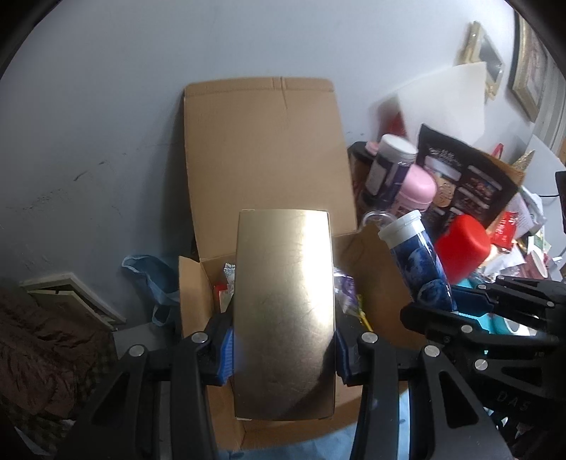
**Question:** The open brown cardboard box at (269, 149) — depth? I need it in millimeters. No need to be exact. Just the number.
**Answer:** 265

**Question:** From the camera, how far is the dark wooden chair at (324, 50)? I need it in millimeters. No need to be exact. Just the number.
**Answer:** not found

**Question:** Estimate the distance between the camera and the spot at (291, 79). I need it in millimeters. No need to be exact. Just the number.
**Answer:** 259

